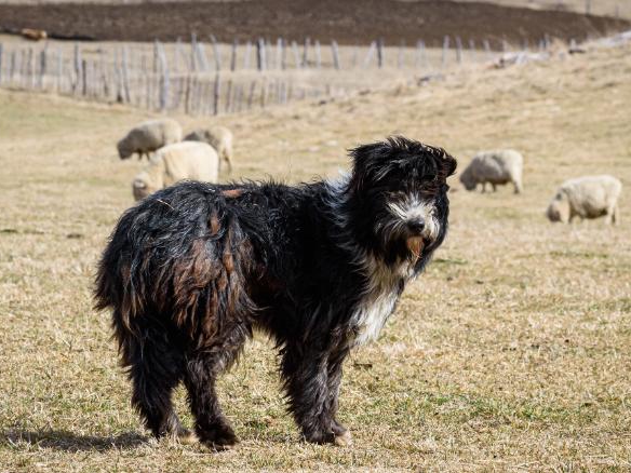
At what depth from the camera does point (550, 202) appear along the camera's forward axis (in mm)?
25486

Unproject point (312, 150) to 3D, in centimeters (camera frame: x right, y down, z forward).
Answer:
(-10, -304, 3538)

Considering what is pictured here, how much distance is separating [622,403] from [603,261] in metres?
6.99

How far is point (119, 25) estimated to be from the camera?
74497 millimetres

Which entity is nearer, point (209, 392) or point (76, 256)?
point (209, 392)

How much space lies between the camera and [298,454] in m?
6.19

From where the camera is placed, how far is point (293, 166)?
31758 mm

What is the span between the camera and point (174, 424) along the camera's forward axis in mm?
6056

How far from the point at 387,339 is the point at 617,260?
6.37 m

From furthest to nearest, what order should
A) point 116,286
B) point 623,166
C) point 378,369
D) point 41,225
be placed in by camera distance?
point 623,166 > point 41,225 > point 378,369 > point 116,286

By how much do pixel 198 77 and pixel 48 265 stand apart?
144 ft

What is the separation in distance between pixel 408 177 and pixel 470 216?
19485 millimetres

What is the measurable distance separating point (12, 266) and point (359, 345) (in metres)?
7.17

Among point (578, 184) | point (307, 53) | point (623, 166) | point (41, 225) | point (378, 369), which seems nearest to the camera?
point (378, 369)

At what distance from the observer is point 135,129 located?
118 feet

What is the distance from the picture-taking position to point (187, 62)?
62614 mm

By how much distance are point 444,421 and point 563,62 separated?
4079 cm

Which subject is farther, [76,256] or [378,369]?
[76,256]

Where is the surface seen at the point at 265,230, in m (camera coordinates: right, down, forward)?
(-0.31, -0.04, 6.18)

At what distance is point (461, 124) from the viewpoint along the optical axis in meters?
38.7

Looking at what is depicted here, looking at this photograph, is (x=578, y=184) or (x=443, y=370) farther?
(x=578, y=184)

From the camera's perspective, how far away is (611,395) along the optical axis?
8.12 m

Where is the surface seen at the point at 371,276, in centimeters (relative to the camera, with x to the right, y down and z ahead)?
(34, 25, 611)
